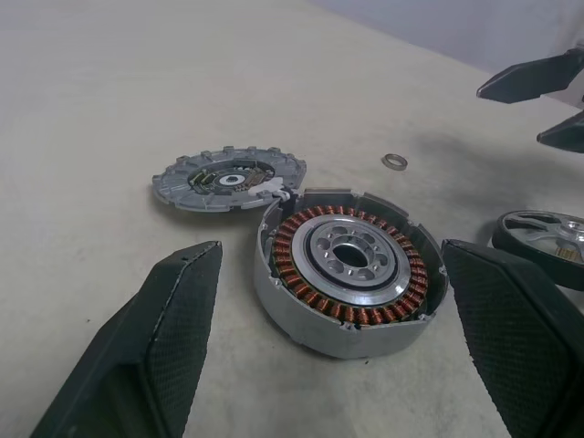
- Distance, pixel column 447, row 175 to pixel column 286, row 286?
A. 8.6 cm
B. 17.1 cm
C. 6.1 cm
D. 12.1 cm
- B
- pixel column 260, row 124 further from lens than pixel column 520, row 350
A. Yes
B. No
- A
- If I'm looking through this camera, how far away is pixel column 218, row 377?
A. 47.2 cm
B. 11.8 cm
C. 23.7 cm
- B
- What's the distance to pixel column 447, row 175 from the camera position?
A. 24.9 cm
B. 17.1 cm
- A
- What's the camera's distance to pixel column 286, row 286?
A. 99.1 cm
B. 13.0 cm
C. 50.3 cm
D. 25.5 cm
- B
- Quick one: depth of pixel column 453, row 192?
A. 23.3 cm
B. 14.7 cm
C. 36.9 cm
D. 9.3 cm
- A
- Camera-to-pixel column 411, row 192 range?
A. 210.6 cm
B. 22.5 cm
C. 47.4 cm
D. 99.9 cm
- B
- how far away is pixel column 520, row 350 from pixel column 260, row 124
A. 13.0 cm
B. 7.5 cm
C. 4.4 cm
D. 22.5 cm
- D
